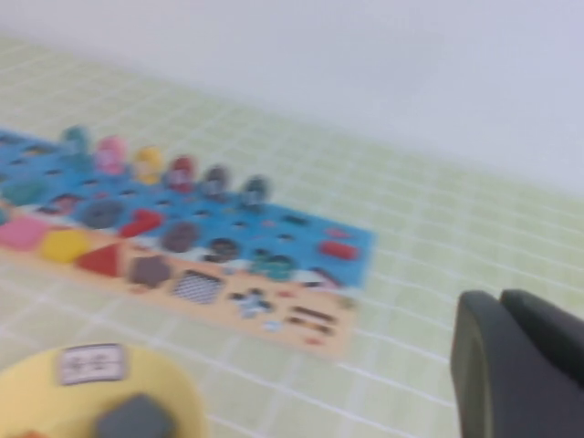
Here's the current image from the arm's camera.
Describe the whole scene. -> A blurry view shows a pale table with a faint grid pattern and a plain light background behind it. A long blue and tan board with many colourful pieces lies on the left, and a round yellow dish holding a few items is in the lower left corner. A dark gripper part shows at the right edge.
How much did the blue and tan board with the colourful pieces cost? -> The photo doesn't show what the board cost, so I can't tell.
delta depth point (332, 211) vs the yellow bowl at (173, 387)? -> 0.252 m.
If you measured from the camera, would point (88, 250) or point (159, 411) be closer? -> Point (159, 411).
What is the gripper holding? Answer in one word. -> Nothing
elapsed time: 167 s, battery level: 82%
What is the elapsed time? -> 167 s
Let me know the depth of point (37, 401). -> 0.298 m.
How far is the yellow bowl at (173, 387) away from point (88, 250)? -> 0.181 m.
